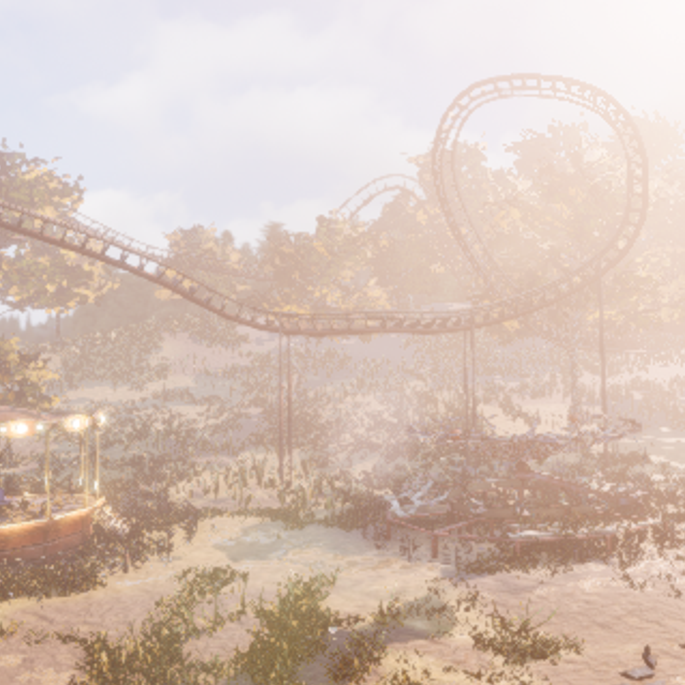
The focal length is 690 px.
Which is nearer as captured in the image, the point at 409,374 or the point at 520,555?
the point at 520,555

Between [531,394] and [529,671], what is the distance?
4776cm

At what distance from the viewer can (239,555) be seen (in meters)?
26.7

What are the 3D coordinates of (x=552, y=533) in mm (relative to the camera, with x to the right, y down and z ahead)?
(7322, 6578, 22904)

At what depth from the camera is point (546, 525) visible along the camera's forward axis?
79.9 ft

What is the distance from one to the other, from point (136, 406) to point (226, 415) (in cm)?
823

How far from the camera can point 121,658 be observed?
17.0 metres

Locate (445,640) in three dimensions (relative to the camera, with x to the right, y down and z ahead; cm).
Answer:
(266, 736, 1700)

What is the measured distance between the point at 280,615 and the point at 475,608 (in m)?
5.18

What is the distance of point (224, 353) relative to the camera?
77134 millimetres

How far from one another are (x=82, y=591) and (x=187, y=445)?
25233 millimetres

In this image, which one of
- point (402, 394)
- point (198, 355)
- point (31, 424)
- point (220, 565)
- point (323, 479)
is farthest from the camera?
point (198, 355)

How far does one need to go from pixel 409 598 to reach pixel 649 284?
118ft

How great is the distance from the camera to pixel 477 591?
19.9 metres

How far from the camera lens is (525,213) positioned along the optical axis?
4670cm

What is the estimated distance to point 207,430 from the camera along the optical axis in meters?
48.6

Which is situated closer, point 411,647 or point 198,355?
point 411,647

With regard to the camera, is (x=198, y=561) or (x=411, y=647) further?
(x=198, y=561)

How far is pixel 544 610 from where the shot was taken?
59.9 ft

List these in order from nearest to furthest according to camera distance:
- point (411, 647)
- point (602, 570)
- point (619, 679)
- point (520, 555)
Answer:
point (619, 679) < point (411, 647) < point (602, 570) < point (520, 555)

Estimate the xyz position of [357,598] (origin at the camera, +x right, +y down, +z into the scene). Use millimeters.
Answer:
(614, 7455, 20563)

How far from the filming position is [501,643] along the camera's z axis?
54.8 feet

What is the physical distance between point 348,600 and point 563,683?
7.40m
